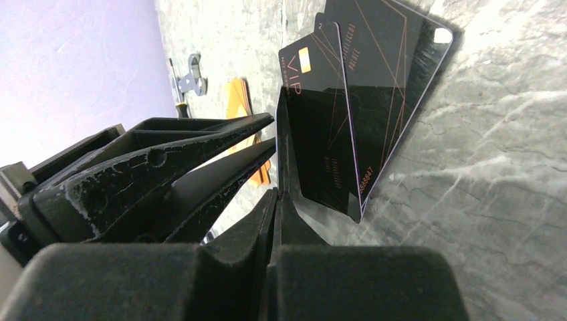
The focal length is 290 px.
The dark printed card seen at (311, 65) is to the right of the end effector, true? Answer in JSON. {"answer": true}
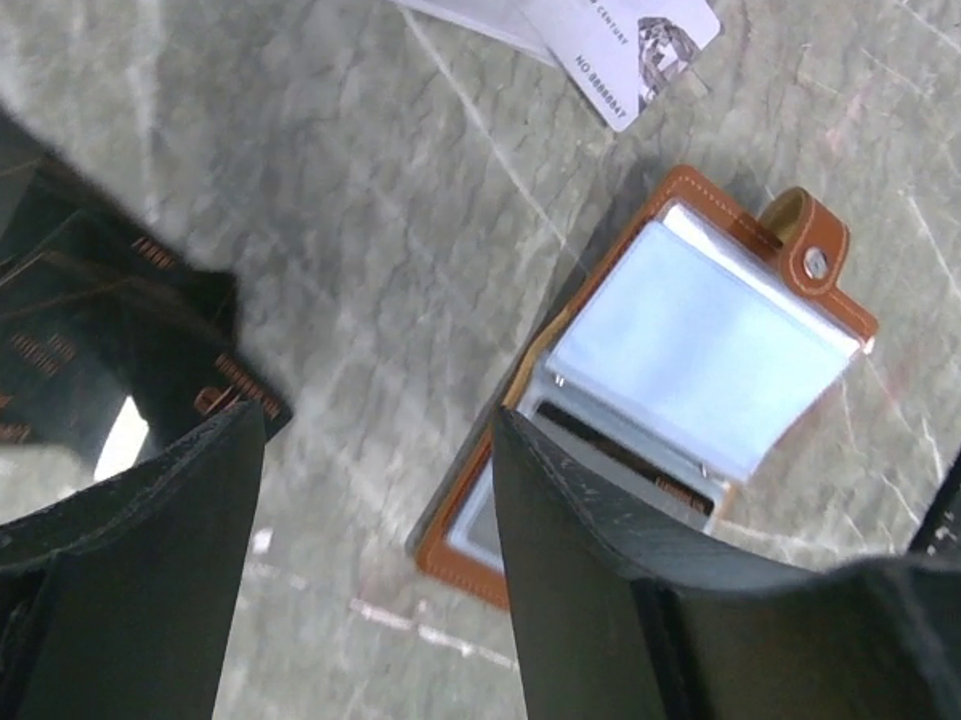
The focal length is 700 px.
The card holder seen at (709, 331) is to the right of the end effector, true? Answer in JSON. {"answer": true}
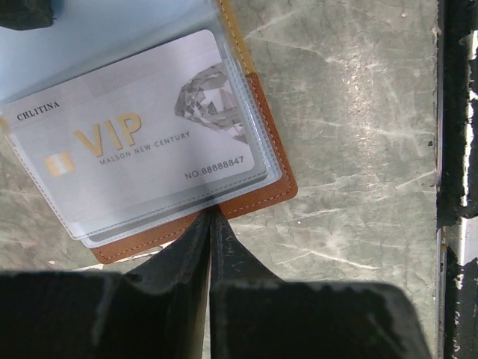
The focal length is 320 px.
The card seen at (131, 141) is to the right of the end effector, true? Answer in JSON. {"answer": false}
